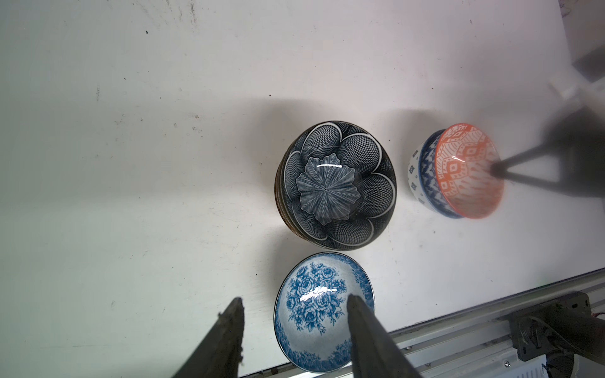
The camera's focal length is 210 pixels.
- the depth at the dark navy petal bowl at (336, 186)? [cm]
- The camera is 24.1 cm from the dark navy petal bowl at (336, 186).
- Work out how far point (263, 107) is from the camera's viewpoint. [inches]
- That's 11.6 in.
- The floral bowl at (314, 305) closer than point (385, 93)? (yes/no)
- yes
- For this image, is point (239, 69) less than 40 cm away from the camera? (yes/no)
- yes
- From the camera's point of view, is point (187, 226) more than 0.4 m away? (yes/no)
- no
